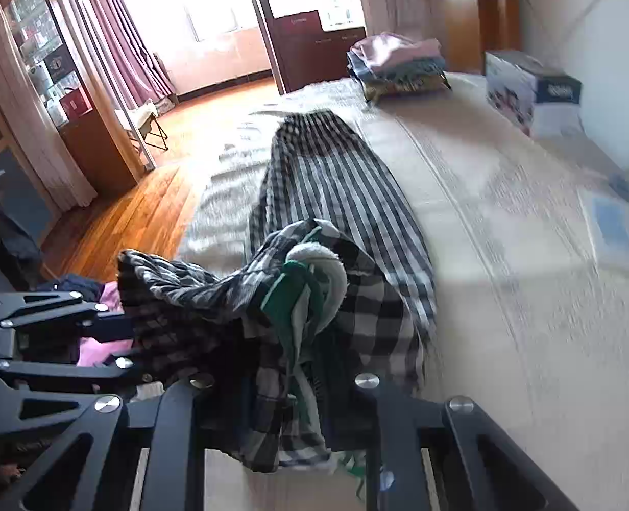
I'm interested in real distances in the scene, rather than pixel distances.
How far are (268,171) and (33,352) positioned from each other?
438 mm

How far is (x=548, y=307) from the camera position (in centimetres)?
26.2

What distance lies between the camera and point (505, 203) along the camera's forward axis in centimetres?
36.7

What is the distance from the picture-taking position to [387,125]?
1.842 ft

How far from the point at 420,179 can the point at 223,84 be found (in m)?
3.896

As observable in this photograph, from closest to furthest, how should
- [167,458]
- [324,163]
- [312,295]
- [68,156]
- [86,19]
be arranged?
1. [167,458]
2. [312,295]
3. [324,163]
4. [86,19]
5. [68,156]

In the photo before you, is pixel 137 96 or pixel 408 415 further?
pixel 137 96

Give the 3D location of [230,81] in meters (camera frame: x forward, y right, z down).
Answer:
(3.447, -1.026, -2.189)

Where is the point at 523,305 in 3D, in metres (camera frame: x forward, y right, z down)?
(0.273, 0.217, 0.053)

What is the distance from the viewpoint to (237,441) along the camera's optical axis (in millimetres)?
73

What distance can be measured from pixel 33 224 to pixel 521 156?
299.9 centimetres

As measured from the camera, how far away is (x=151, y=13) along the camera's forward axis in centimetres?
256.6

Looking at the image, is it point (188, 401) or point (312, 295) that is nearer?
point (188, 401)

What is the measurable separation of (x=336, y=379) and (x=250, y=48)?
3979 mm

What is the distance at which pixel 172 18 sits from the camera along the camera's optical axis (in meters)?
2.682

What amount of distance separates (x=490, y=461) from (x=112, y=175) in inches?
107.09

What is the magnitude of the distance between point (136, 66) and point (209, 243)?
383.5cm

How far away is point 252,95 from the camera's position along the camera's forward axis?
3.039 m

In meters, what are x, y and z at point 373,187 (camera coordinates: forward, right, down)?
(0.428, 0.084, -0.094)

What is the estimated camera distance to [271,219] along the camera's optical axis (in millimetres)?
411

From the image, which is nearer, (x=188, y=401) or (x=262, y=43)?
(x=188, y=401)

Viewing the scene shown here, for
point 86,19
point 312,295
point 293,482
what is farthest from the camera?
point 86,19

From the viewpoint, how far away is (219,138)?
241.9 cm
